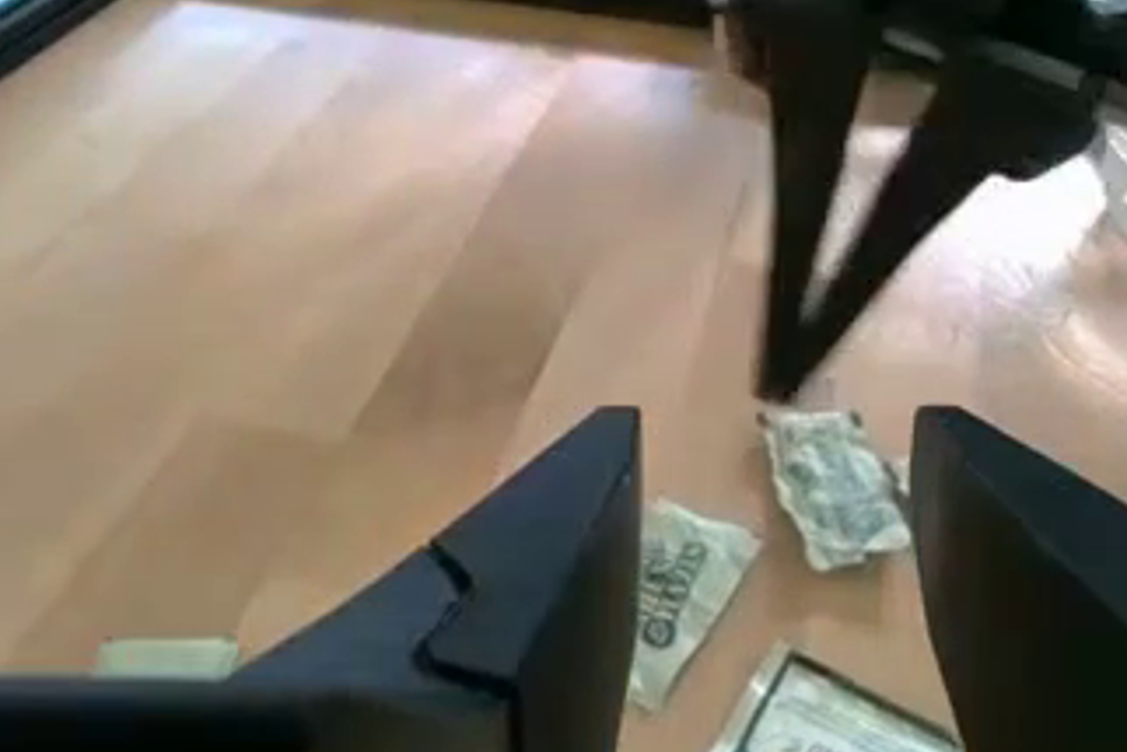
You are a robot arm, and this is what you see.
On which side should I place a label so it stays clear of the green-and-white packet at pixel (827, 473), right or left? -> Left
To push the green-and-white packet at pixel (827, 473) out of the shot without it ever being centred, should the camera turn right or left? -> Left
